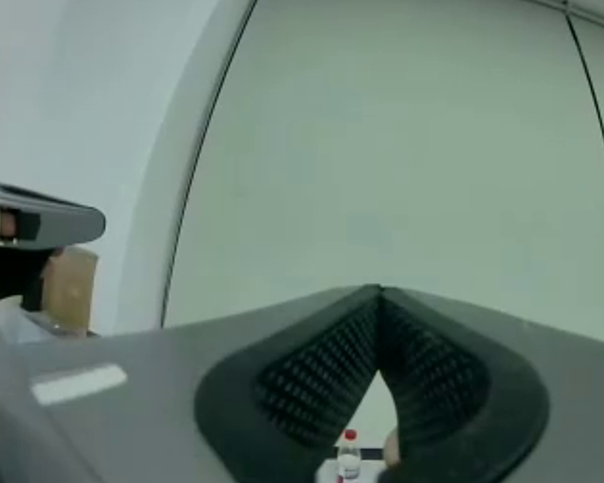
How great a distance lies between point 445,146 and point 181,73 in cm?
92.5

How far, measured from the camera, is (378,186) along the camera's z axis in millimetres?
906

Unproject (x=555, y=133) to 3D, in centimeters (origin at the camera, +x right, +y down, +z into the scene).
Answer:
(100.0, -37.3, 80.6)

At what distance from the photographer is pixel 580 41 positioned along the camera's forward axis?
775 millimetres

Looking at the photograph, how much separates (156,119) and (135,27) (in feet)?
1.524

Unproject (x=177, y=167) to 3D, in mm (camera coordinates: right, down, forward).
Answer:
(-419, -222, 945)

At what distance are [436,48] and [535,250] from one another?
2.933 feet

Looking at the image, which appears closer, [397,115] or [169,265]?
[397,115]

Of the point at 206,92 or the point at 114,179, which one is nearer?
the point at 114,179

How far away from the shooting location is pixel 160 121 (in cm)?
80.7

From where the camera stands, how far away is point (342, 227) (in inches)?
36.15

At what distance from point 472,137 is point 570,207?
0.487 m

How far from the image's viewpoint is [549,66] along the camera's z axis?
80.9cm

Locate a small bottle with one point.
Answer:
[349, 462]

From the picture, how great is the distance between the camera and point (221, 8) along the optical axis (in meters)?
0.863

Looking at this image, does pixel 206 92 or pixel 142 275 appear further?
pixel 206 92

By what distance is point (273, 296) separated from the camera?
94.1 cm

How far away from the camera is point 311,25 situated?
38.55 inches
